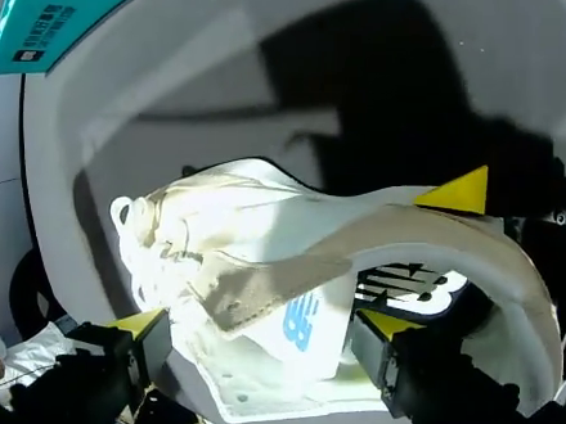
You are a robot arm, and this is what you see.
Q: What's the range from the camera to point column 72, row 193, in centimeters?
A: 34.3 cm
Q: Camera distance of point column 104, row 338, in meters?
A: 0.061 m
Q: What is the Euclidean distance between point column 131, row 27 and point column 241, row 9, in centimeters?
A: 14.9 cm
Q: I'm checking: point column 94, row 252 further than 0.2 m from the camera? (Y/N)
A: Y
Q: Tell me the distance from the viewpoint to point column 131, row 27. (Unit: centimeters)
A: 21.1 cm
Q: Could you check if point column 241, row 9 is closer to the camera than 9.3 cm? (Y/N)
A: N
